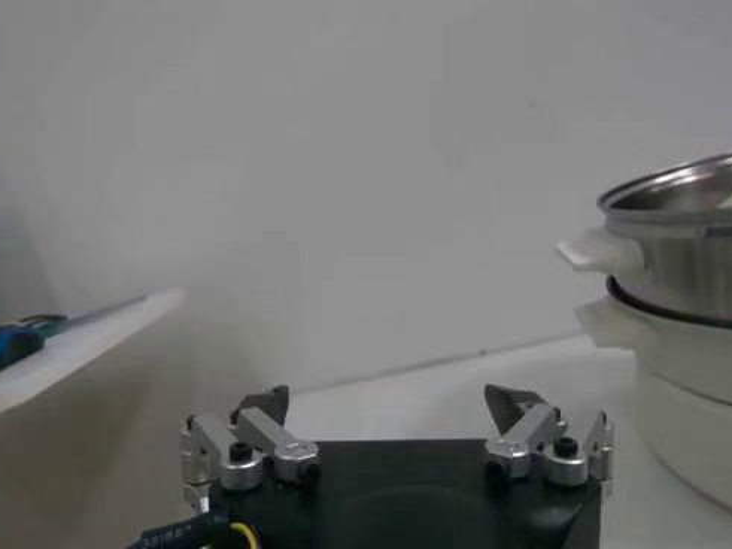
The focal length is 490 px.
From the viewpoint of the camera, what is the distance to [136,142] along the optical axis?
693mm

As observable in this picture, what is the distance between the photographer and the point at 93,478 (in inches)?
32.42

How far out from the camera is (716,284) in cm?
29.1

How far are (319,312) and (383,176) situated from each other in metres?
0.218

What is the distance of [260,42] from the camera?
2.122ft

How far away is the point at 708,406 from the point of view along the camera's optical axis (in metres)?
0.324

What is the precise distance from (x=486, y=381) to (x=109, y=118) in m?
0.634

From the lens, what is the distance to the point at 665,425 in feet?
1.209

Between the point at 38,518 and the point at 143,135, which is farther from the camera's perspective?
the point at 38,518

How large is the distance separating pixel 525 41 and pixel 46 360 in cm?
63.1

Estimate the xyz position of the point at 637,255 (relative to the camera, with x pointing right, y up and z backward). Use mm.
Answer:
(188, 13, -339)

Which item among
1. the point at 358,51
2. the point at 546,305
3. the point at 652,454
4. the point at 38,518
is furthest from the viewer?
the point at 38,518

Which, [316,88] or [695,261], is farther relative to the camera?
[316,88]

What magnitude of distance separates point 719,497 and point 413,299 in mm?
429

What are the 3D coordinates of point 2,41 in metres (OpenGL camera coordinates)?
(-0.511, 0.327, -0.680)

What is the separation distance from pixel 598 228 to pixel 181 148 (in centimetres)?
55.4

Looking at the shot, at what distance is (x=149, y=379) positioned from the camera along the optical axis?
77.6 centimetres

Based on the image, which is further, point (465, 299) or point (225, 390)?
point (225, 390)

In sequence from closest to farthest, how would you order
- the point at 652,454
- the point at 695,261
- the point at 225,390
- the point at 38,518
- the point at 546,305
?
the point at 695,261 < the point at 652,454 < the point at 546,305 < the point at 225,390 < the point at 38,518

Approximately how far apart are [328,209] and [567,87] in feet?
1.138

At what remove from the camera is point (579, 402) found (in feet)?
1.724

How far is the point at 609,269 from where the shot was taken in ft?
1.154

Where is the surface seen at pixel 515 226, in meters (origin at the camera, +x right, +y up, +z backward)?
(0.203, 0.066, -0.668)
